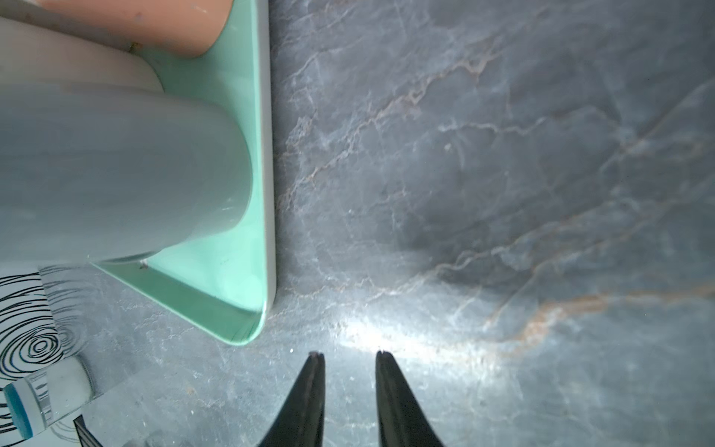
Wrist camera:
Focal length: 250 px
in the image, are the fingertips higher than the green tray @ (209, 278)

No.

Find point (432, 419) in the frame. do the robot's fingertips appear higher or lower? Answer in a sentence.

In the frame, the robot's fingertips appear higher than point (432, 419).

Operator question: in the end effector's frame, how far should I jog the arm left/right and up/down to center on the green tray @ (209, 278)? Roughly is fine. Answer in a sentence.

You'd move 111 mm to the left and 36 mm down.

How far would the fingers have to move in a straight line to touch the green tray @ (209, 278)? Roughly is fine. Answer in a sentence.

The fingertips are 149 mm from the green tray.

